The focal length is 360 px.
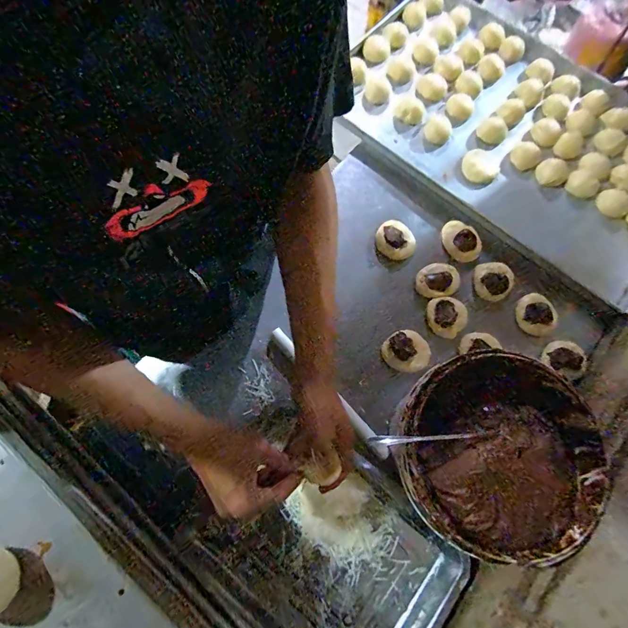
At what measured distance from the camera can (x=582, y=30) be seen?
98.9cm

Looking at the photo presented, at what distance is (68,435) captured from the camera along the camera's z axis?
332 millimetres

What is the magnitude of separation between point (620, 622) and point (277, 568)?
1.235ft

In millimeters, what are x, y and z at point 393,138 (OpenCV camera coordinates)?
(159, -350, 719)

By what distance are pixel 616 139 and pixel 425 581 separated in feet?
2.89

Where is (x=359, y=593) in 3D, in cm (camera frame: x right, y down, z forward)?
(6.3, 38.6, 49.9)

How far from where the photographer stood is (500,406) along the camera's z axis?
0.43 meters

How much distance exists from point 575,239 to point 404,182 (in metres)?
0.34

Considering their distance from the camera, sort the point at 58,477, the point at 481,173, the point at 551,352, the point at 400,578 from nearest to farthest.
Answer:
the point at 58,477 → the point at 400,578 → the point at 551,352 → the point at 481,173

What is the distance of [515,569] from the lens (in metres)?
0.47

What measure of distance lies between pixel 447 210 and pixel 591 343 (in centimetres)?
32.4

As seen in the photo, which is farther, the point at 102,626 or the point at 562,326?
the point at 562,326

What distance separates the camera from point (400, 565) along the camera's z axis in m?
0.51

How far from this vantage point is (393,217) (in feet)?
2.19

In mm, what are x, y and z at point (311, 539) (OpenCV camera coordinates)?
(-4, 319, 511)

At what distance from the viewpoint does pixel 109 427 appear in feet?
1.15

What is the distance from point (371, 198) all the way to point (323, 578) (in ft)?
2.04

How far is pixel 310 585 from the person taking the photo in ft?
1.64

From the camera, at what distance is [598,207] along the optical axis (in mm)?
712

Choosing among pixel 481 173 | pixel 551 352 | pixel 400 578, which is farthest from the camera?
pixel 481 173

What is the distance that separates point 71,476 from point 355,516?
0.36m

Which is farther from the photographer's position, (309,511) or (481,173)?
(481,173)

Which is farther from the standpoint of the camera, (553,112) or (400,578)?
(553,112)
